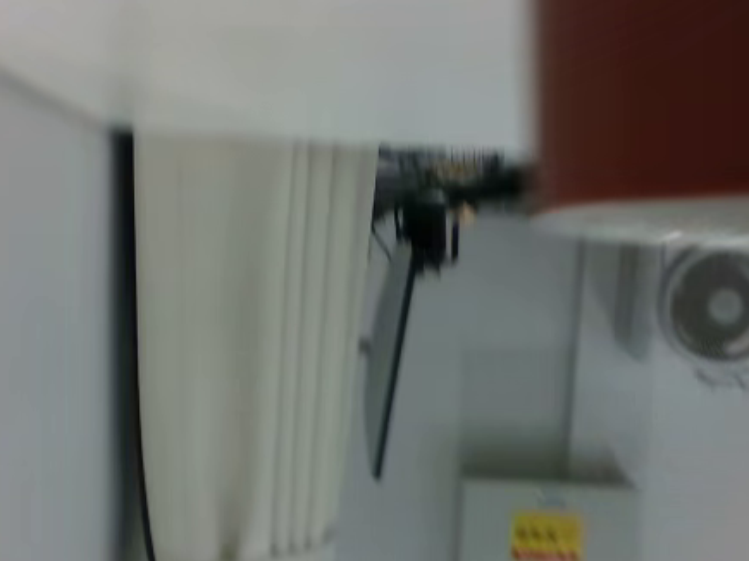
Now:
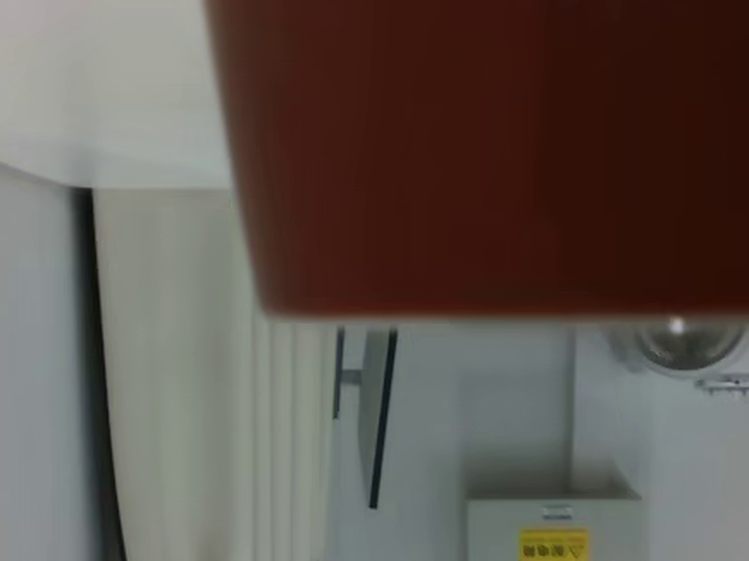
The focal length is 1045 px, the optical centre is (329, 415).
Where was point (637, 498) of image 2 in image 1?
[633, 488]
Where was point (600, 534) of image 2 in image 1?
[594, 521]
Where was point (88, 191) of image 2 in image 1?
[128, 132]
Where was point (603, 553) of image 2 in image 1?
[596, 541]
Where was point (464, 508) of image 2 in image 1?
[460, 489]
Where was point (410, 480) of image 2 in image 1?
[408, 460]
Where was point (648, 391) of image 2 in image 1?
[649, 381]
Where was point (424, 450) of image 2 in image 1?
[423, 430]
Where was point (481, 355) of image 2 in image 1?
[485, 338]
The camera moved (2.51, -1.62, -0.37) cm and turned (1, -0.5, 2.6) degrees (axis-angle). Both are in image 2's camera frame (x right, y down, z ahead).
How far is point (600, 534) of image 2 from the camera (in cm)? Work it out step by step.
In image 1: (594, 521)
Lens distortion: small
With the camera's turn undone = (594, 521) rotated by (-1, 0.5, -2.6) degrees = (609, 527)
Disparity in x = 609 − 600 = 9 px, too small to triangulate
Depth ≈ 295.4 cm
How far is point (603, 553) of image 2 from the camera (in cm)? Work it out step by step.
In image 1: (596, 541)
Lens distortion: small
With the camera's turn undone = (596, 541) rotated by (-1, 0.5, -2.6) degrees = (612, 547)
Disparity in x = 612 − 603 = 9 px, too small to triangulate
Depth ≈ 296.0 cm
